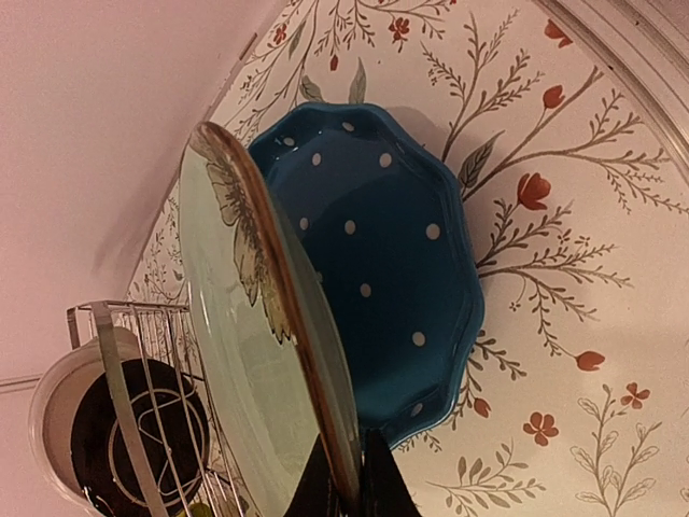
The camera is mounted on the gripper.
> Distance of the blue dotted plate at (x=377, y=259) from the lens, in inches? No need to be exact. Format: JSON
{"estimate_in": 7}
> Please tell me the depth of the rack at (x=124, y=399) as seen from the camera. Give it in inches. No need to be exact. Format: JSON
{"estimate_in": 9}
> What's the distance to the surface at (x=87, y=125) from the camera position, in inches? No need to be exact. Format: JSON
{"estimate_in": 11}
